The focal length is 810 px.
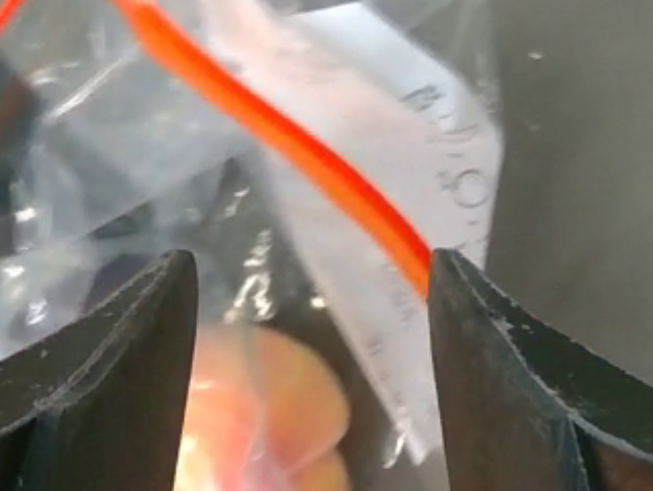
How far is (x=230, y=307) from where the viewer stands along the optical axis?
254 mm

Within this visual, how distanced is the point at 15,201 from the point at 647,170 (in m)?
0.174

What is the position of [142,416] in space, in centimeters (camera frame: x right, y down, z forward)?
(-2.3, 2.1, 10.4)

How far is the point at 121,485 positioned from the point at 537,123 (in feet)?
0.542

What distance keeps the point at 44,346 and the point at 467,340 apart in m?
0.055

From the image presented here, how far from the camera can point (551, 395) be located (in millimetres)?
84

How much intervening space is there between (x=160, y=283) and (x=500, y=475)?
0.057 m

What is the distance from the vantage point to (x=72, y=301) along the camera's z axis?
241mm

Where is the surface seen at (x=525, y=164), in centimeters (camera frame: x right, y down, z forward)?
(5.6, -2.3, 22.5)

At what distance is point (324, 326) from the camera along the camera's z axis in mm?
245

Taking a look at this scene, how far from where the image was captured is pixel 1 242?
0.234 metres

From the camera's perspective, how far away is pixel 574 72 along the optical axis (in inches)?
8.67

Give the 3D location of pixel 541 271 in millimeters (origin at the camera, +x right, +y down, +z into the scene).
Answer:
(59, 7, 222)

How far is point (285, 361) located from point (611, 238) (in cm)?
9.3

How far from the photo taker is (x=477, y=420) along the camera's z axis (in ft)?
0.343

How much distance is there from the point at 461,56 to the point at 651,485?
0.642 feet

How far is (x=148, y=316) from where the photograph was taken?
109 millimetres

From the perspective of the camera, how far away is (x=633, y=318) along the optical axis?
211 mm
